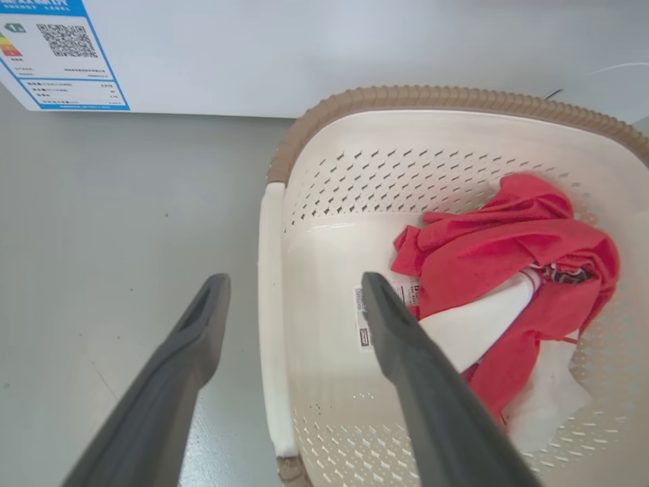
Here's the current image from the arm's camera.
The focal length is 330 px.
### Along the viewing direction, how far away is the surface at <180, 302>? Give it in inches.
11.0

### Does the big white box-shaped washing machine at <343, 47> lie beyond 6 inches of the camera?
Yes.

